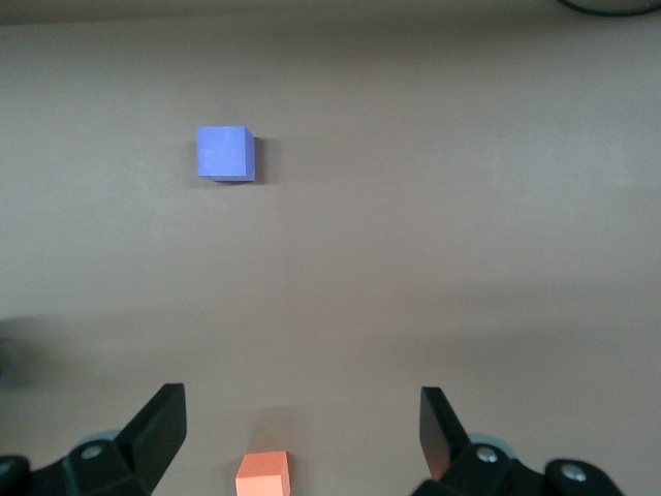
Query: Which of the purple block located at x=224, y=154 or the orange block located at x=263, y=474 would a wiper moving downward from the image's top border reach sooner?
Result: The purple block
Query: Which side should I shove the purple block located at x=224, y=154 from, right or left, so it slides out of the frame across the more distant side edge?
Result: Left
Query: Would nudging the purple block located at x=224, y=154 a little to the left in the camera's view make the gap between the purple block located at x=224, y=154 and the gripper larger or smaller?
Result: Larger
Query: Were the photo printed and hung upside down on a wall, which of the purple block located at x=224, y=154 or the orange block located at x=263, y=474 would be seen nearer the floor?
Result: The purple block
